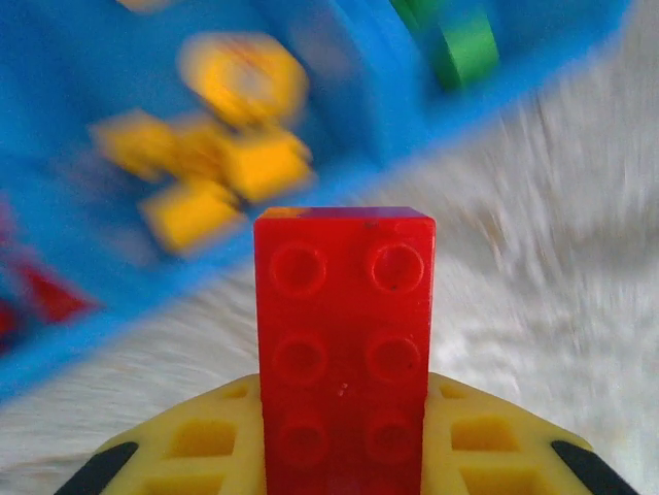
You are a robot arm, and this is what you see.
What's the distance from my viewpoint to point (194, 94)? Round it. Write numbers in words.
=> Twenty-seven centimetres
If I'm looking through this camera, how far away is the yellow legos seen at (221, 170)? Round it. Write numbers in words.
=> Twenty-four centimetres
Tell me the distance from the viewpoint to point (388, 100). Round it. Write numbers in words.
=> Eighteen centimetres
How far away from the viewer does point (321, 357) sit? Round it. Write numbers in words.
=> Seven centimetres
Need the closer of point (637, 45) and point (275, 296) to the camera.
=> Point (275, 296)
Distance between the yellow legos seen at (221, 170) and point (571, 230) please
Round it. Write numbers in words.
=> Twenty-four centimetres
